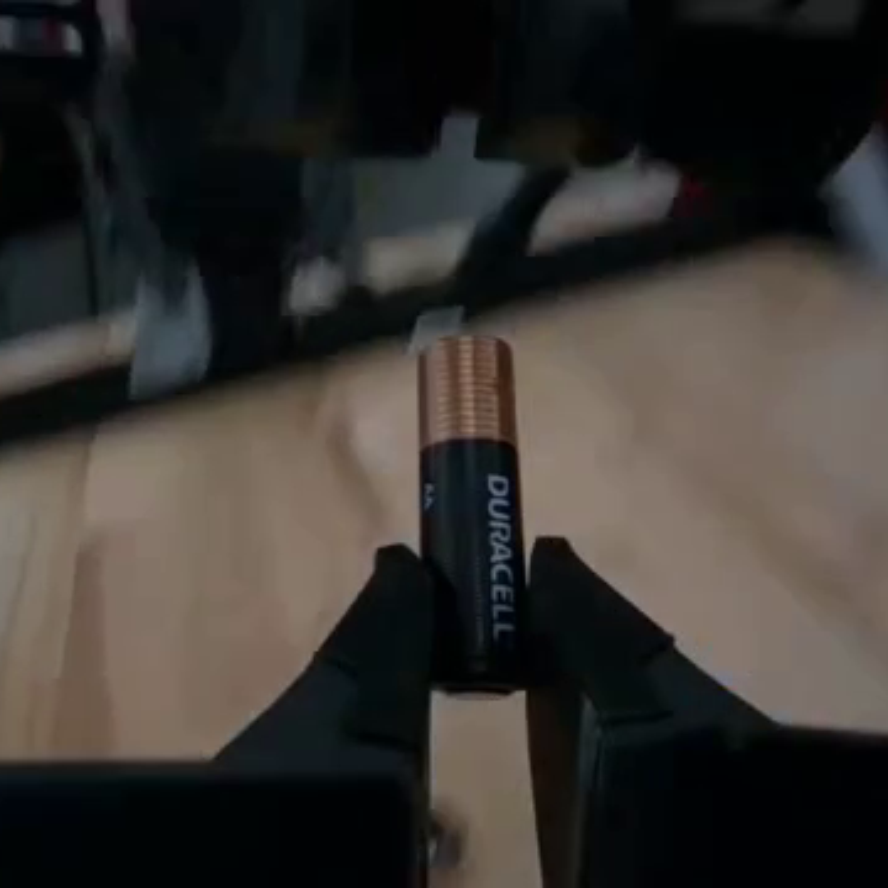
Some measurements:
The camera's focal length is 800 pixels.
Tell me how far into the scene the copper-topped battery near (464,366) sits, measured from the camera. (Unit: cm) Estimated at 10.9cm.
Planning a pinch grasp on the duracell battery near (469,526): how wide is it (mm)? Close to 12mm.
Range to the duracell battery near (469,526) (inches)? It's 3.9in away.
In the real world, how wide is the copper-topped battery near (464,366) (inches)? Approximately 0.5in.
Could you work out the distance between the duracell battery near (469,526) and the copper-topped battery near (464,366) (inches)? About 0.9in, straight-line.
